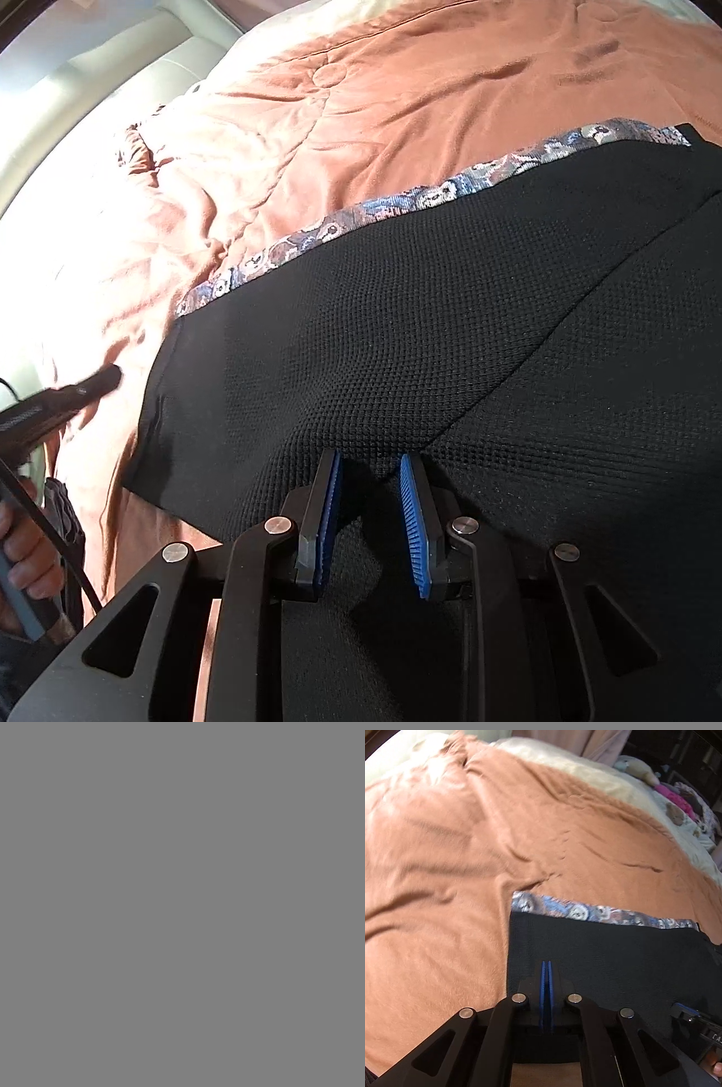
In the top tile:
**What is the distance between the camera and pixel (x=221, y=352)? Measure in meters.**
approximately 0.249 meters

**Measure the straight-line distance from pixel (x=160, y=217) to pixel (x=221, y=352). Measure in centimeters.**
approximately 35.7 centimeters

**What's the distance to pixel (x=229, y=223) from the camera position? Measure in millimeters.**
approximately 405 millimeters

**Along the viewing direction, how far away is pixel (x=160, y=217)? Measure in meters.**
approximately 0.444 meters

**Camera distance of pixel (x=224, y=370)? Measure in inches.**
approximately 9.3 inches

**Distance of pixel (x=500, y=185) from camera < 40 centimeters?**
yes

